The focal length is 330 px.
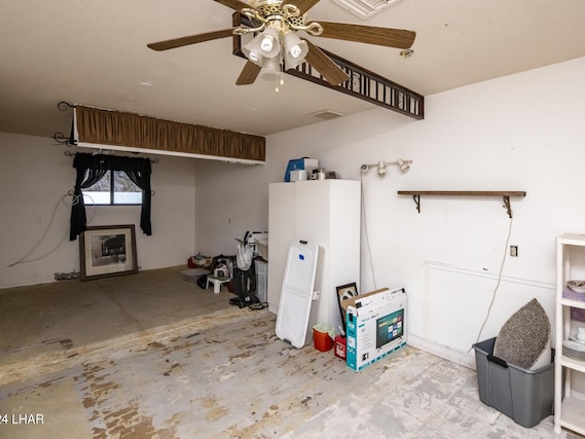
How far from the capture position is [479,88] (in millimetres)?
2895

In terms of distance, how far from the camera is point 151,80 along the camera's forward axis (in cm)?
290

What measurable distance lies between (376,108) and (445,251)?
174 cm

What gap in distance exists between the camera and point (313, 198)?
3748mm

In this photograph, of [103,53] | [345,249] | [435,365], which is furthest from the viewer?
[345,249]

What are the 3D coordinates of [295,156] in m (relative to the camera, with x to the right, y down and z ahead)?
(0.05, -0.93, 4.83)

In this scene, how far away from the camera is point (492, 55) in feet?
7.66

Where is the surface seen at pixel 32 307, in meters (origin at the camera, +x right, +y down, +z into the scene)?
(-3.64, 1.24, 4.65)

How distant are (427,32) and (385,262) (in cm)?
237

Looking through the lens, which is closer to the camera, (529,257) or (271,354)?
(529,257)

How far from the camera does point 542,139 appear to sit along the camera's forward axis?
2.57m

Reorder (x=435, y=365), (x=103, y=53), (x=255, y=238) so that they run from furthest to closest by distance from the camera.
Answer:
(x=255, y=238) → (x=435, y=365) → (x=103, y=53)

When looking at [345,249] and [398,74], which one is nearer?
[398,74]

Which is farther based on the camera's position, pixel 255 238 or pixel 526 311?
pixel 255 238

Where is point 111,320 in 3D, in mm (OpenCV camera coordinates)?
(-2292, 1278, 4189)

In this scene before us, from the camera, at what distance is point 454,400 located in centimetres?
252

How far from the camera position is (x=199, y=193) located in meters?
7.53

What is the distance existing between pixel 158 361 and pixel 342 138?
321 centimetres

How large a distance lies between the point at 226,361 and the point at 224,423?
2.87 feet

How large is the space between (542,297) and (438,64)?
80.6 inches

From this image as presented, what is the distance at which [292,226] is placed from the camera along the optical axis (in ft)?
13.3

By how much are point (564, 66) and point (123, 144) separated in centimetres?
425

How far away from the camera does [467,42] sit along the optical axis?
216 centimetres
